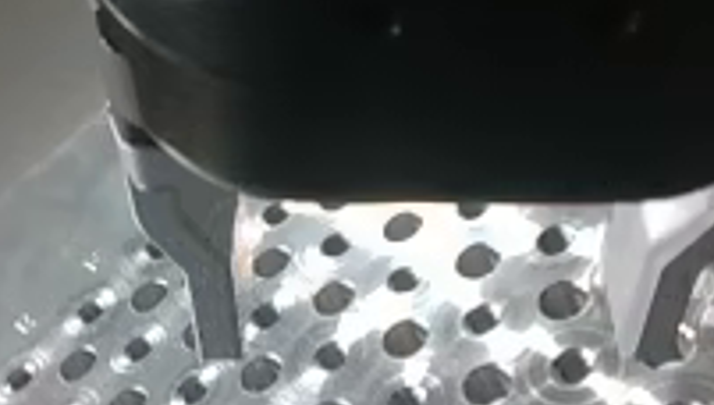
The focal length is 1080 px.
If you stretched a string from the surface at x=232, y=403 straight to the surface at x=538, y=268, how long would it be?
60 mm
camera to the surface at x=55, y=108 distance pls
1767 mm
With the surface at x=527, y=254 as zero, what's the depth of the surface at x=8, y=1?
1937 mm
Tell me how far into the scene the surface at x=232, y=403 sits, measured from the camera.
194 mm
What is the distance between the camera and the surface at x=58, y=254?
247 mm
